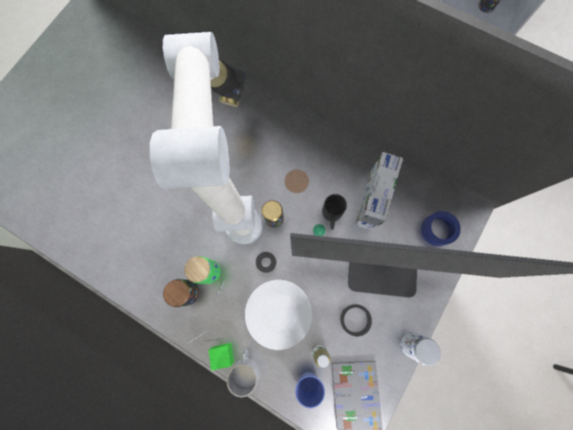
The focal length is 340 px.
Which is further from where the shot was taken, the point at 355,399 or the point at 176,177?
the point at 355,399

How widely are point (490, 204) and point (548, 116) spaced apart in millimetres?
481

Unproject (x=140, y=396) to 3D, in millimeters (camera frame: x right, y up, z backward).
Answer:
(-500, -620, -1152)

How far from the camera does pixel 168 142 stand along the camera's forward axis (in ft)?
1.724

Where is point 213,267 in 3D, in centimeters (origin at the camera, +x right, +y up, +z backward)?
(-22.1, -15.9, -102.2)

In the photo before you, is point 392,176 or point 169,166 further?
point 392,176

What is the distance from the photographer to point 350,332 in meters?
1.046

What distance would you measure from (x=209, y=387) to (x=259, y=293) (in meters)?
0.760

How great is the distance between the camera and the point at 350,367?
3.377 ft

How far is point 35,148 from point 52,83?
0.870ft

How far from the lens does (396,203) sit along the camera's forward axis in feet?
3.791

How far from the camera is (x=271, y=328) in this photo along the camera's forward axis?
3.522ft

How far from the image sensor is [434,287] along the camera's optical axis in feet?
3.585

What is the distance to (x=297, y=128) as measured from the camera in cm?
122.5

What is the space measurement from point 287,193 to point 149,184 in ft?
1.616

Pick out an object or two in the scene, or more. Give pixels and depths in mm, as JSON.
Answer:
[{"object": "box", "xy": [379, 192], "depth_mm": 992}, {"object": "jar", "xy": [181, 293], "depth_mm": 1002}, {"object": "cup", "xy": [310, 391], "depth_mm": 1031}]

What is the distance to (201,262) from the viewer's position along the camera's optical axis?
982 millimetres

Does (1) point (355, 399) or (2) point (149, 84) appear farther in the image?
(2) point (149, 84)
